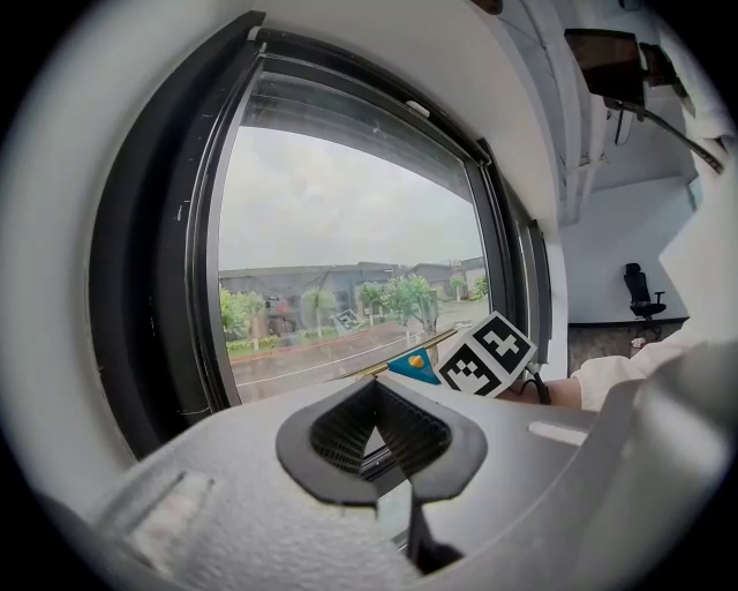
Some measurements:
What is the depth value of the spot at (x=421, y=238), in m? ~0.431 m
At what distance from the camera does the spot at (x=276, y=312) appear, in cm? ~25.0 cm
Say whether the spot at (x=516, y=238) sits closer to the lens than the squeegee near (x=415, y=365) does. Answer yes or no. no
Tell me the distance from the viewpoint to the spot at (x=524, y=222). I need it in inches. ~53.4 in
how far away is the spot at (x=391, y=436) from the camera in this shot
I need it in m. ~0.084 m
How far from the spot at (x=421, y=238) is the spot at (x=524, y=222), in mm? ~1776 mm
